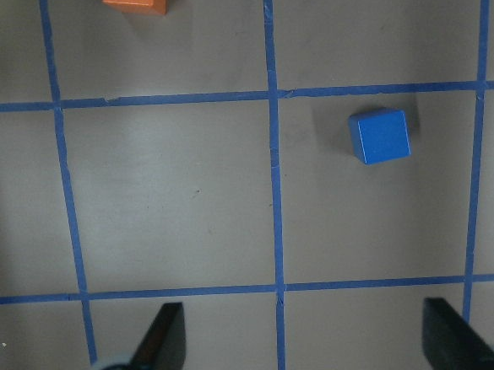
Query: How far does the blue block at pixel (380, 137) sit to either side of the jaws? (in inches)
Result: To be in line with the blue block at pixel (380, 137), the fingertips should slide 3.9 in right.
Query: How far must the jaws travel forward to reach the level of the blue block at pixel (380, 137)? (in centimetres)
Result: The along-axis distance from the fingertips to the blue block at pixel (380, 137) works out to 25.7 cm.
